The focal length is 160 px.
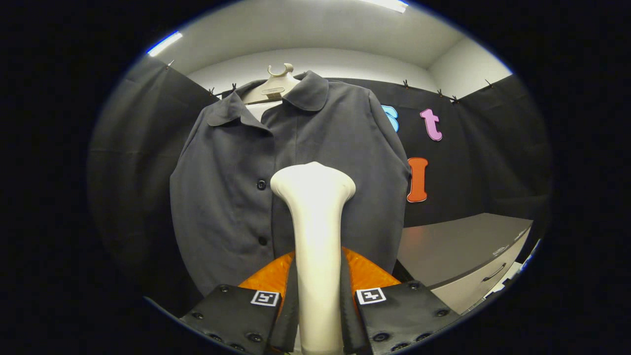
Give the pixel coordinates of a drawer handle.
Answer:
(494,272)

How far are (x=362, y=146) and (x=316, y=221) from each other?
18.1 centimetres

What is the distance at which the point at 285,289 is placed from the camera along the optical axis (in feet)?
0.244

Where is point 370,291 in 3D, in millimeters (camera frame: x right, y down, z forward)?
(26, 64, 63)

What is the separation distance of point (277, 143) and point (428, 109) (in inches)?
49.84

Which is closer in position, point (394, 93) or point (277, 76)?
point (277, 76)

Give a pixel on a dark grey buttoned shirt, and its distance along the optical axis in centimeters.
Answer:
[231,197], 24.2 centimeters

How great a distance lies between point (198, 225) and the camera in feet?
0.743

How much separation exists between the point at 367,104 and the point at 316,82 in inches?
4.37

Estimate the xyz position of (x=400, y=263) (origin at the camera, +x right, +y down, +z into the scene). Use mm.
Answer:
(146, 165, 232)

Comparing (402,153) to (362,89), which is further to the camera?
(362,89)

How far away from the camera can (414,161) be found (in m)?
0.904

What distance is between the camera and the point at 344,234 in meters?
0.230

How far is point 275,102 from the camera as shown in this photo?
0.275 m

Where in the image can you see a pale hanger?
[274,85]

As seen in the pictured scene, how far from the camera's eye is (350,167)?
246 millimetres

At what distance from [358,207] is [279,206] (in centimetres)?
12.0

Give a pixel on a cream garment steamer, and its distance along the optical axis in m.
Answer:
(315, 222), 0.125 m

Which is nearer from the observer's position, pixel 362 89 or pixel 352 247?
pixel 352 247

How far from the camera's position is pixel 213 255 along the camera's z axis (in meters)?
0.220

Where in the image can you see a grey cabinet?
[459,252]

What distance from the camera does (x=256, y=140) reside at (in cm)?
25.2
